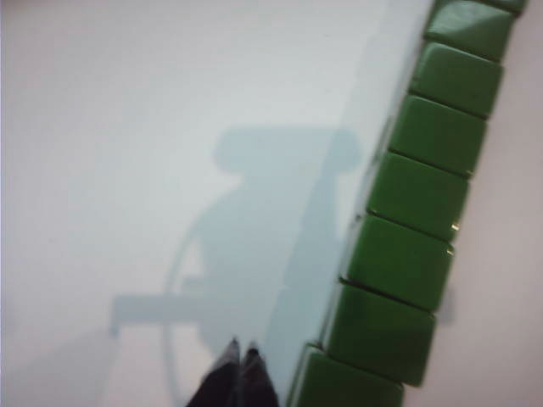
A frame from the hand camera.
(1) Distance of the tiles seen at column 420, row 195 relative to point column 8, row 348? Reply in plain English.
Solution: ~23.7 centimeters
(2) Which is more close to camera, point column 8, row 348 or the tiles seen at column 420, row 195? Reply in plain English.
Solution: The tiles seen at column 420, row 195 is nearer.
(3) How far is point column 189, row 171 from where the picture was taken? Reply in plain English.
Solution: Close to 23.6 centimeters.
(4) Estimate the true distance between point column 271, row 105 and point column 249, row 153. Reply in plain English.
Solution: Around 3.5 centimeters.
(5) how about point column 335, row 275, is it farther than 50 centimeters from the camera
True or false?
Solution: false
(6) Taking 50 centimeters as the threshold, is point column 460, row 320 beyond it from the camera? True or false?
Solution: false
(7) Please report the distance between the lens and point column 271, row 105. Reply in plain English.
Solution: About 24.5 centimeters from the camera.
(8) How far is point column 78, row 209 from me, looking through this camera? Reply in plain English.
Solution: Roughly 23.0 centimeters.
